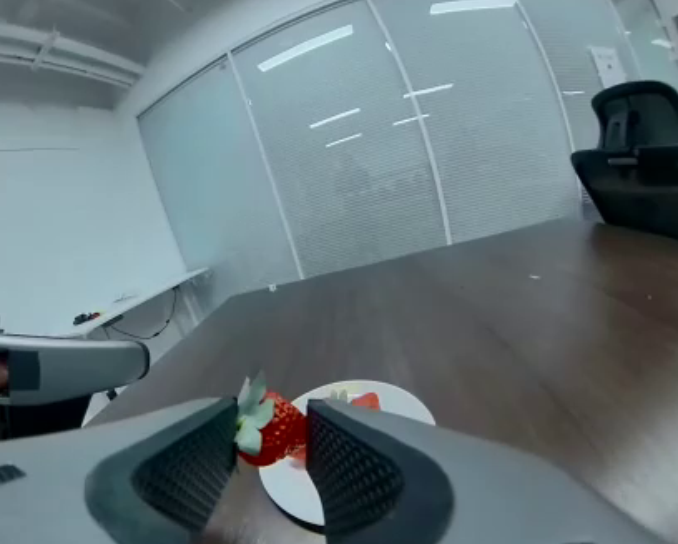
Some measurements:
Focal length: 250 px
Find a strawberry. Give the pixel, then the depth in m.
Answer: <270, 426>, 0.09 m
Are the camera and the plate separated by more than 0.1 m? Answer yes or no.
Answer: yes
